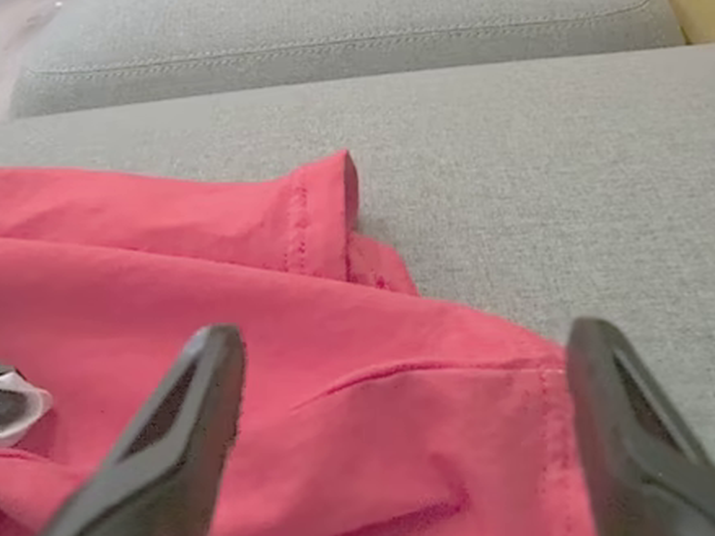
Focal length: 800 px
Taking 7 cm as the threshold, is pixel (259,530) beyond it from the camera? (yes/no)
yes
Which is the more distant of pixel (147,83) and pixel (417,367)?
pixel (147,83)
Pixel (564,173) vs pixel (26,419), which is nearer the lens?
pixel (26,419)
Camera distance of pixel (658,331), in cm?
22.0
